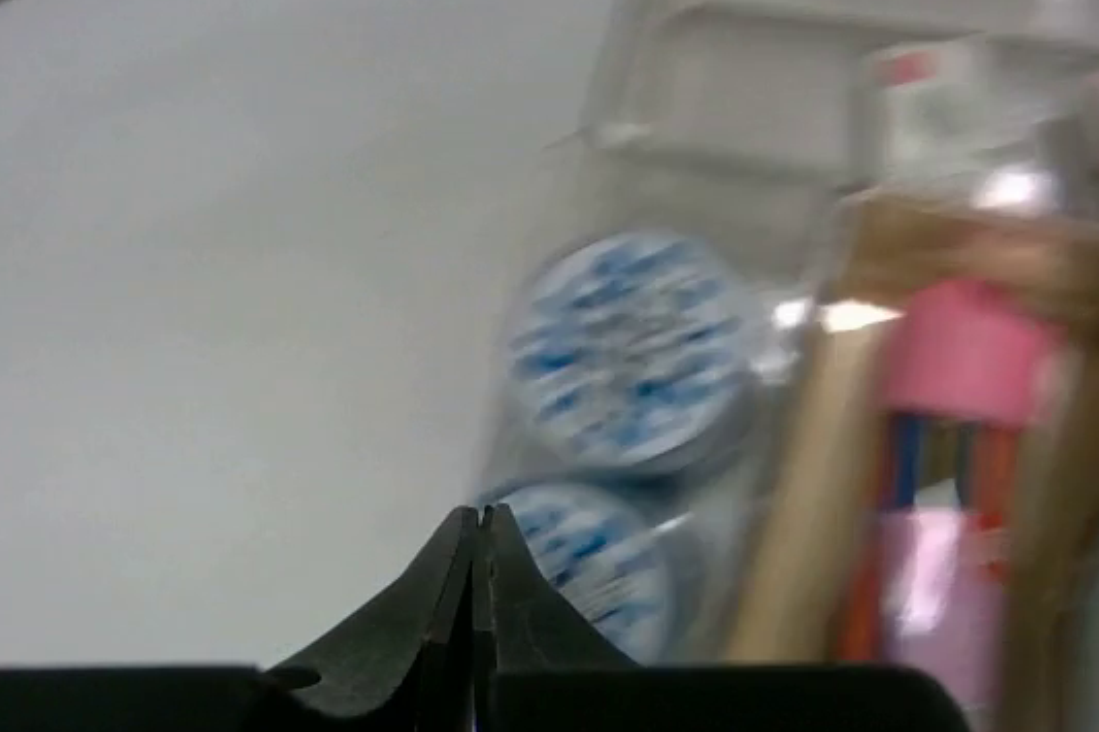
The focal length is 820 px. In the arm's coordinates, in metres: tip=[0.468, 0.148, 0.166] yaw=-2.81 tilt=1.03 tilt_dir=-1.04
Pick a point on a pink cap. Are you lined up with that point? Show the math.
Pink cap: at (968, 355)
Spot straight below the gripper: (563, 522)
Error right in the picture ≈ 0.100 m
Error up in the picture ≈ 0.042 m
Picture right, in the arm's axes = (cos(yaw), sin(yaw)) = (cos(-2.81), sin(-2.81)) = (-0.946, -0.326)
Picture up, in the arm's axes = (-sin(yaw), cos(yaw)) = (0.326, -0.946)
Move = error right * picture right + error up * picture up = 0.100 * (-0.946, -0.326) + 0.042 * (0.326, -0.946) = (-0.081, -0.072) m
Target = tip + move = (0.468, 0.148) + (-0.081, -0.072) = (0.387, 0.076) m
Length of the move = sqrt((-0.081)^2 + (-0.072)^2) = 0.108 m
Lined up (within 0.02 m)? 0.108 >= 0.02, so no
